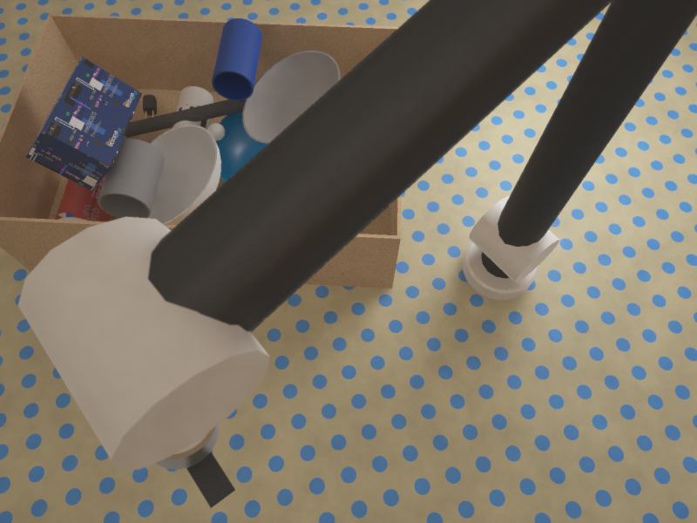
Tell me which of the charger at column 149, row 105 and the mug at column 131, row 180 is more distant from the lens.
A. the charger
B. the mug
A.

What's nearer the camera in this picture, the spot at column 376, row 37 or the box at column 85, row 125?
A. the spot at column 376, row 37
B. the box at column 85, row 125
B.

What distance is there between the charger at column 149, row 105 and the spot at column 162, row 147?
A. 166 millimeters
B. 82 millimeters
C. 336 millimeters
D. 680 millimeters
A.

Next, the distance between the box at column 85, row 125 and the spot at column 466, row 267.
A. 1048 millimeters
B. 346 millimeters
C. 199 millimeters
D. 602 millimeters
D.

